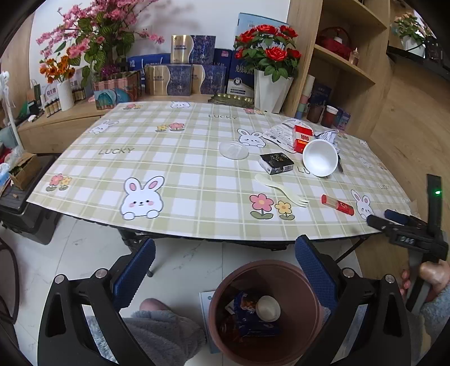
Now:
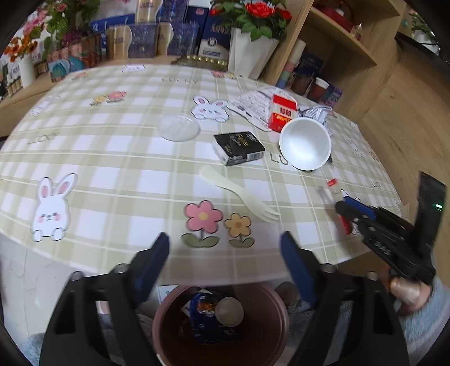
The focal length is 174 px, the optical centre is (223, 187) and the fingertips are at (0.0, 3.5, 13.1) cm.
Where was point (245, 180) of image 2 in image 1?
[283, 183]
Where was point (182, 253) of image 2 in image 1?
[252, 222]
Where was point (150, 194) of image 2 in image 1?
[226, 190]
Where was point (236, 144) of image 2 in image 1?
[275, 160]
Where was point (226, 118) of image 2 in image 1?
[263, 145]
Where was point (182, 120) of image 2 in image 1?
[235, 146]
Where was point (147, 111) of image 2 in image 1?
[207, 139]
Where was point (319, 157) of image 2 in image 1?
[331, 167]
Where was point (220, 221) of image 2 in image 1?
[272, 205]
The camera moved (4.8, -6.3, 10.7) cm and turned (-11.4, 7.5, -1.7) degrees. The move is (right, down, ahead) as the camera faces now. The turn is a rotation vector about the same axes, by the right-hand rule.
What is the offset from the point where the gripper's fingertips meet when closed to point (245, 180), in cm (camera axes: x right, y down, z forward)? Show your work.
In image 1: (283, 183)
Lens distortion: small
Corrected for the turn = (283, 183) rotated by (11.4, -7.5, 1.7) degrees = (260, 150)
Parallax in y = 150 - 180 = -30 px
Pixels from centre = 150 - 187 = -37 px
Depth = (focal length · move down - pixels from centre · move ahead) / parallax = (174 · (-6.3) - (-37) · 10.7) / (-30) = (-1096.2 - (-395.9)) / (-30) = -700.3 / (-30) = 23.3 cm
Right of the camera = (x - centre x) · depth / focal length = (245 - 223) · 23.3 / 174 = 2.9 cm
Down from the camera = (y - centre y) · depth / focal length = (180 - 187) · 23.3 / 174 = -0.9 cm
Offset = (right, down, depth) - fingertips = (2.9, -0.9, 23.3) - (0.0, 3.5, 13.1) = (2.9, -4.4, 10.2) cm
Between the fingers? no
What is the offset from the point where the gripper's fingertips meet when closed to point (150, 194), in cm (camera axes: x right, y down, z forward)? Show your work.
In image 1: (226, 190)
Lens distortion: too large to triangulate
Estimated depth ≈ 18.1 cm
Right of the camera ≈ -8.2 cm
Down from the camera ≈ 0.9 cm
Offset = (right, down, depth) - fingertips = (-8.2, 0.9, 18.1) - (0.0, 3.5, 13.1) = (-8.2, -2.6, 5.0) cm
Between the fingers? no
